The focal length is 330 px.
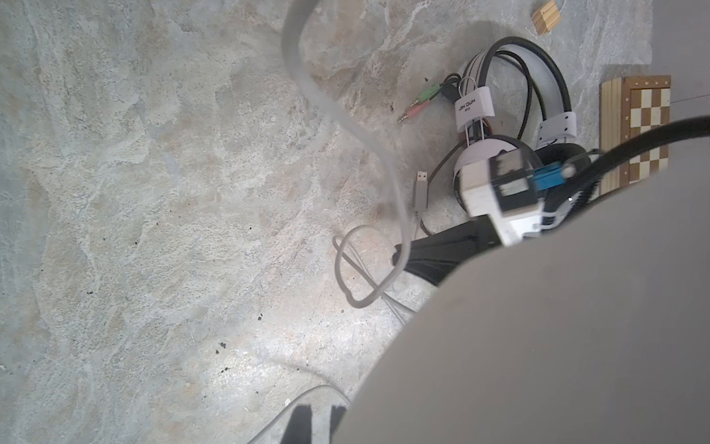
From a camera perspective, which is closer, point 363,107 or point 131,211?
point 131,211

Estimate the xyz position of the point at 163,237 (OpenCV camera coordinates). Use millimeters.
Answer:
(-190, 14, 303)

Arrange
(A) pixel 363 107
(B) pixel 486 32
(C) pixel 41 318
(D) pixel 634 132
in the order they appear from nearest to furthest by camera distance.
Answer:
1. (C) pixel 41 318
2. (A) pixel 363 107
3. (B) pixel 486 32
4. (D) pixel 634 132

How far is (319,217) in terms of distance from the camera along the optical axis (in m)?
0.375

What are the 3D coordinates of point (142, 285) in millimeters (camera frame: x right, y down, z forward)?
(-209, 58, 297)

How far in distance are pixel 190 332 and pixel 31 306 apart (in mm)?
137

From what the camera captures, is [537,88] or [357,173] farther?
[537,88]

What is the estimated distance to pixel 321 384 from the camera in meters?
0.389

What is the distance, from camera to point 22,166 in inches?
9.91

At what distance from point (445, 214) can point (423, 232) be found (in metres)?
0.040

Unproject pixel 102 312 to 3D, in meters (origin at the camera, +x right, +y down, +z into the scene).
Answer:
(-0.241, 0.080, 0.283)

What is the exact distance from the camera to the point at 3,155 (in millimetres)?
246

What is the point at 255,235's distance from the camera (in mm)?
344

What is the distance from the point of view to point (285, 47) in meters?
0.347

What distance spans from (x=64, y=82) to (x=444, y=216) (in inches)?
16.95

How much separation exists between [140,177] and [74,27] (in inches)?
5.06

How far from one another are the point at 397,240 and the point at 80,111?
1.163 feet

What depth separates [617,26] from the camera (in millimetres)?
577

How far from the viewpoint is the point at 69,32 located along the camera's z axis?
0.263 m

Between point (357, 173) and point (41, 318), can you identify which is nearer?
point (41, 318)

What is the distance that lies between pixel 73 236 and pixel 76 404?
0.494 feet

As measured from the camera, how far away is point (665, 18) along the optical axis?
660 millimetres

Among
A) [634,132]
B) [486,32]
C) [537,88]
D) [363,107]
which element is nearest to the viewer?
[363,107]
